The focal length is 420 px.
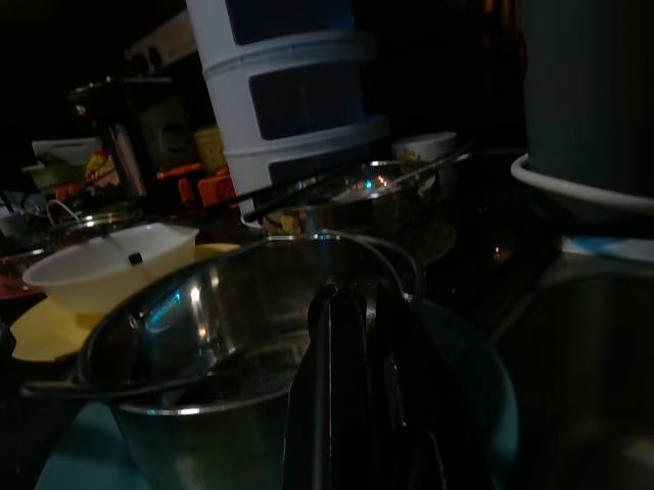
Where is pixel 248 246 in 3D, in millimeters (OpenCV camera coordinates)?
(-44, 7, 225)

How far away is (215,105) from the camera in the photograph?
52.5 centimetres

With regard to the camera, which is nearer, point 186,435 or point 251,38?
point 186,435

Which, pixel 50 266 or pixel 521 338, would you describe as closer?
pixel 521 338

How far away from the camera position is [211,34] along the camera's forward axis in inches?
18.94

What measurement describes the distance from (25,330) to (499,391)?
375 mm

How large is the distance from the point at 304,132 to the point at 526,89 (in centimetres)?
27.0

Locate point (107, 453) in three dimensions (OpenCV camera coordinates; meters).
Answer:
(-0.101, 0.101, 0.183)

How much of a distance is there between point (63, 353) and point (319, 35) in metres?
0.395

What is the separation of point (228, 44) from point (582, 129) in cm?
37.6

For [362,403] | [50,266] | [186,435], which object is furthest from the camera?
[50,266]

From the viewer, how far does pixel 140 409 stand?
123 mm

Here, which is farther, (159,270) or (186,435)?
(159,270)

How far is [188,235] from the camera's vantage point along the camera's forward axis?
40.4cm

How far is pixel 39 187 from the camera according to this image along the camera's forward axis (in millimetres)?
1067

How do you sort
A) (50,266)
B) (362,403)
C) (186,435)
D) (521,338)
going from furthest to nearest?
(50,266) → (521,338) → (186,435) → (362,403)

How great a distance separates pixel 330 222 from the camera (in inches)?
12.71

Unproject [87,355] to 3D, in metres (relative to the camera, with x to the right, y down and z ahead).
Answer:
(-0.089, 0.045, 0.149)

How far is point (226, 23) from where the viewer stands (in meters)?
0.459

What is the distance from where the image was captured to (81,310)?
337 millimetres

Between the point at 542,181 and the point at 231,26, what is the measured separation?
36.4 centimetres

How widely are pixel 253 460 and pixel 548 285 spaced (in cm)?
30.1

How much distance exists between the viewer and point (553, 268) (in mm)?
359
